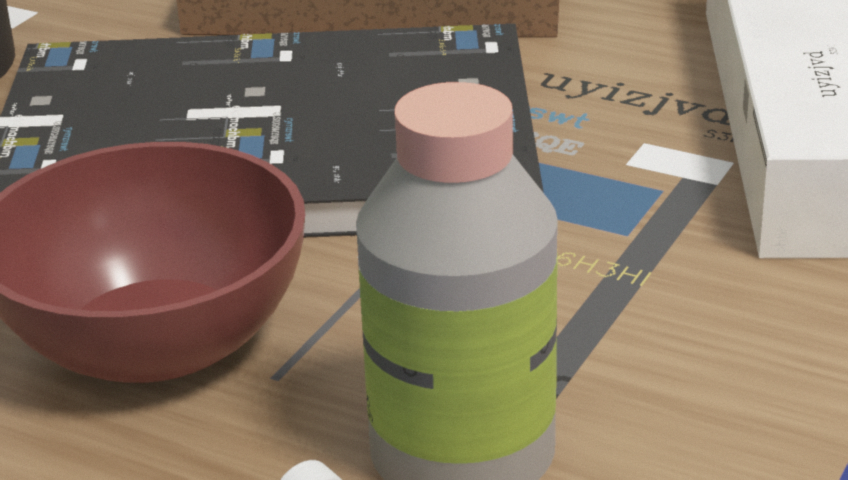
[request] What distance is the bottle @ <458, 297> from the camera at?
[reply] Approx. 17.6 inches
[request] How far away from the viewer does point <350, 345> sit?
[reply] Approx. 21.7 inches
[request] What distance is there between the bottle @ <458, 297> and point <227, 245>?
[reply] Approx. 5.8 inches
